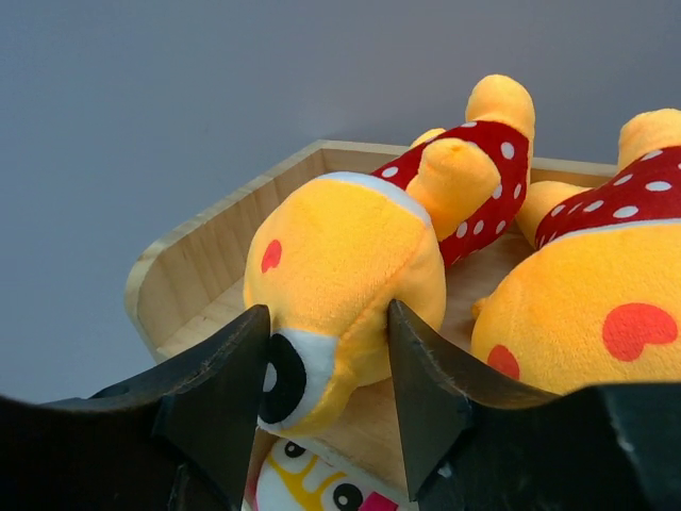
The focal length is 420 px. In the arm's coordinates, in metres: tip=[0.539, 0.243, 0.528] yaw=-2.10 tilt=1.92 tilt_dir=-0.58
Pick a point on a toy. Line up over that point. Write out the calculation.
Toy: at (353, 242)
Where the gripper would land: (327, 312)
Error right in the image ~ 0.013 m
Error up in the image ~ 0.011 m
Image right, in the arm's axes = (cos(yaw), sin(yaw)) = (cos(-2.10), sin(-2.10)) = (-0.505, -0.863)
Image up, in the arm's axes = (-sin(yaw), cos(yaw)) = (0.863, -0.505)
Move = error right * image right + error up * image up = 0.013 * (-0.505, -0.863) + 0.011 * (0.863, -0.505) = (0.003, -0.017) m
Goal = tip + move = (0.539, 0.243) + (0.003, -0.017) = (0.542, 0.226) m
Distance to move = sqrt(0.003**2 + (-0.017)**2) = 0.017 m
Already lined up (within 0.02 m)? 0.017 < 0.02, so yes
